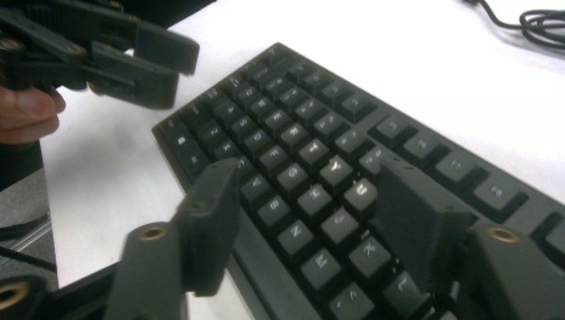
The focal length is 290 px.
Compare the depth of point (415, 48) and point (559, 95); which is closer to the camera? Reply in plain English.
It looks like point (559, 95) is nearer.
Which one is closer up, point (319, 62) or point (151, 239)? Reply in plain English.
The closer one is point (151, 239).
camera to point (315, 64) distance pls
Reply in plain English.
Maybe 21.3cm.
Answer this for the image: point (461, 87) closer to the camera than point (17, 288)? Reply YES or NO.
NO
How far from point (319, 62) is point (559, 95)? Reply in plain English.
roughly 16.0cm
